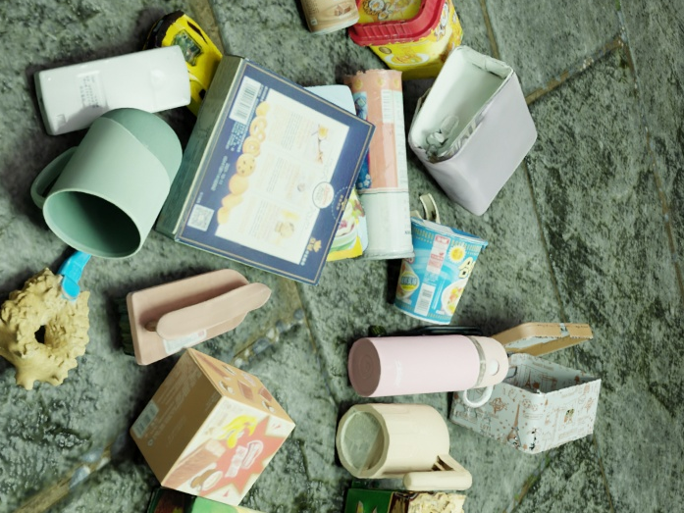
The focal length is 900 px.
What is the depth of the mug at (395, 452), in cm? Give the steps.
Edges: (339, 422), (472, 483)
Real size across the view ≈ 16.1 cm
Apparent size = √((472 − 339)² + (483 − 422)²) = 146 px
Depth = focal length × real size ÷ apparent size = 900 × 16.1 ÷ 146 = 99.2 cm
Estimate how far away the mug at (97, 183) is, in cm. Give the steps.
Edges: (61, 240), (172, 129)
Real size across the view ≈ 12.9 cm
Apparent size = √((172 − 61)² + (240 − 129)²) = 157 px
Depth = focal length × real size ÷ apparent size = 900 × 12.9 ÷ 157 = 73.9 cm
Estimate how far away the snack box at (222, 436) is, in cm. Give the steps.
Edges: (250, 373), (169, 489)
Real size across the view ≈ 12.5 cm
Apparent size = √((250 − 169)² + (489 − 373)²) = 141 px
Depth = focal length × real size ÷ apparent size = 900 × 12.5 ÷ 141 = 79.8 cm
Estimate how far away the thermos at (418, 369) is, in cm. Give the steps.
Edges: (347, 369), (509, 361)
Real size across the view ≈ 18.9 cm
Apparent size = √((509 − 347)² + (369 − 361)²) = 162 px
Depth = focal length × real size ÷ apparent size = 900 × 18.9 ÷ 162 = 105.0 cm
